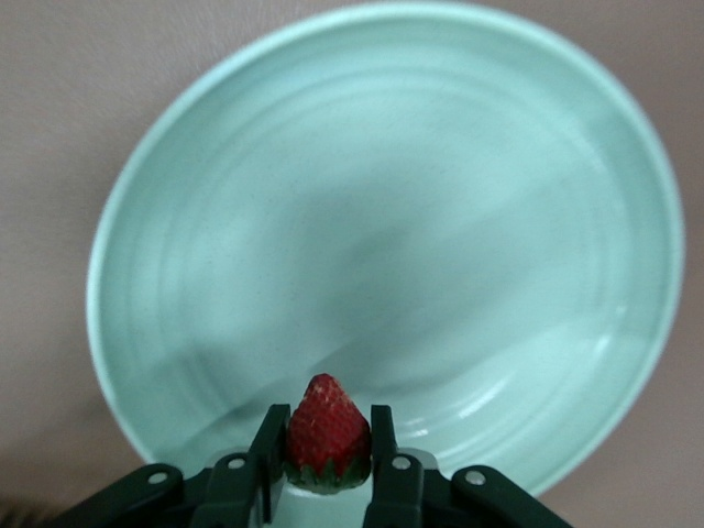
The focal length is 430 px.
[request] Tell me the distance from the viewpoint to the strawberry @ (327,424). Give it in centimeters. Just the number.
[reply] 13.6
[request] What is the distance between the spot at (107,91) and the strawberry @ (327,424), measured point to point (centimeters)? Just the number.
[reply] 12.4
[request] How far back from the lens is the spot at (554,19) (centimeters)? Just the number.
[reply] 13.9
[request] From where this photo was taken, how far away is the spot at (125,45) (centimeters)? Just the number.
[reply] 12.6
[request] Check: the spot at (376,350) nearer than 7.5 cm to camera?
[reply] No.
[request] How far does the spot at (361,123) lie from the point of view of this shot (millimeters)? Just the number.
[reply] 138
